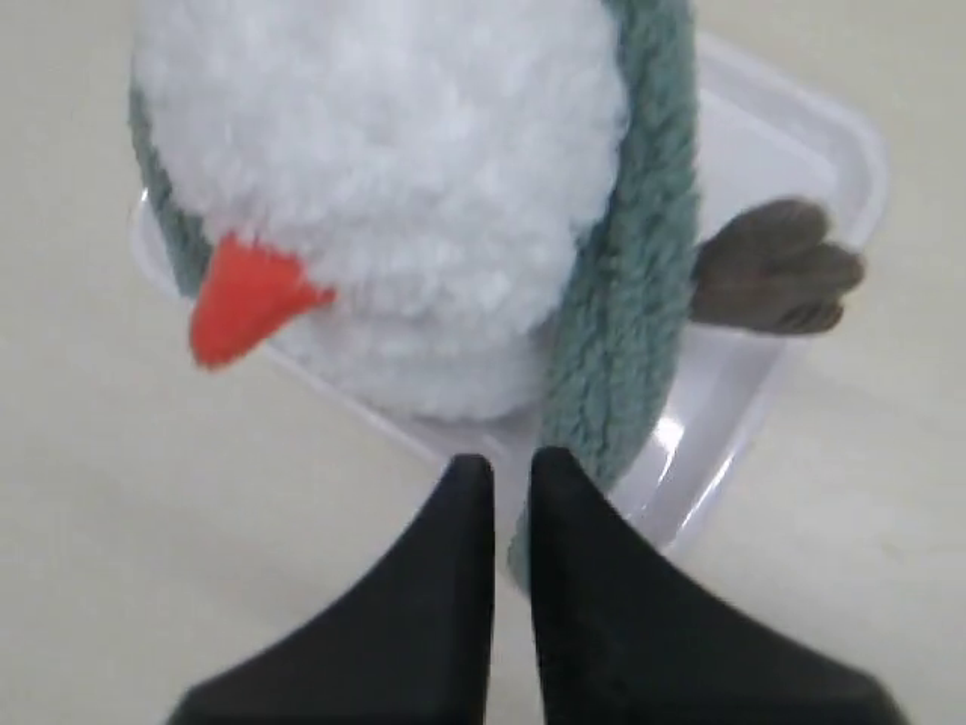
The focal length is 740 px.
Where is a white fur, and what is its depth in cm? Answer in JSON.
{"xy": [424, 147], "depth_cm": 13.2}
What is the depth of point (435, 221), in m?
0.14
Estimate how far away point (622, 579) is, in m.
0.08
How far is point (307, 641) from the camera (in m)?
0.07
